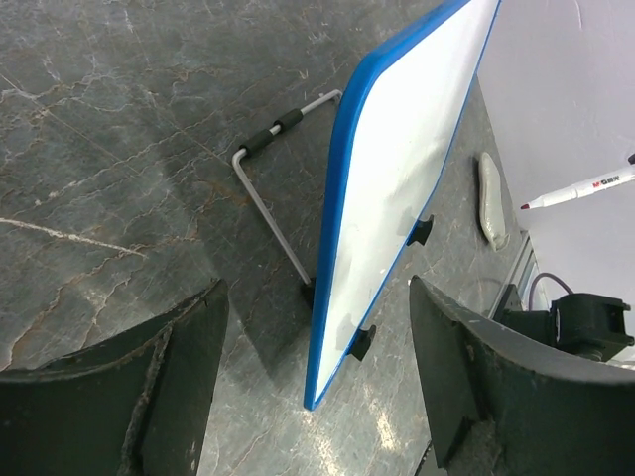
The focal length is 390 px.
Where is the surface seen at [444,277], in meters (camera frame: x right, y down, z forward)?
(0.148, 0.047, 0.475)

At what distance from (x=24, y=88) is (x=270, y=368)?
0.647ft

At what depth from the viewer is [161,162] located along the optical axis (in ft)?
0.706

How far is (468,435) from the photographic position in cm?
8.6

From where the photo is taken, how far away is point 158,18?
8.90 inches

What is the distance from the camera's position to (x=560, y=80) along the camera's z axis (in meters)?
0.674

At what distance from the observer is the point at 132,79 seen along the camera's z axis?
0.685 feet

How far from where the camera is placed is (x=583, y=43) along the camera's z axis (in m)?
0.637

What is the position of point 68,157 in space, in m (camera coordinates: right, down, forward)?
(-0.119, -0.038, 0.180)

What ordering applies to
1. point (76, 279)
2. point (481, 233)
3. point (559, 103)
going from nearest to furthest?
point (76, 279), point (481, 233), point (559, 103)

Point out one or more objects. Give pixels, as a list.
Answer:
- thin wire stand (260, 205)

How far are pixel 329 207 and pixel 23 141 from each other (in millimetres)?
144

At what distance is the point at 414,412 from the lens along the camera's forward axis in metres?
0.377

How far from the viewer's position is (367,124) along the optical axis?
115mm

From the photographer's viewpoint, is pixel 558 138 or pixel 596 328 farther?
pixel 558 138

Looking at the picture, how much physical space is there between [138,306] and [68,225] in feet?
0.164

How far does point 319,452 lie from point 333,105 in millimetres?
281

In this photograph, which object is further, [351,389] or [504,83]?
[504,83]
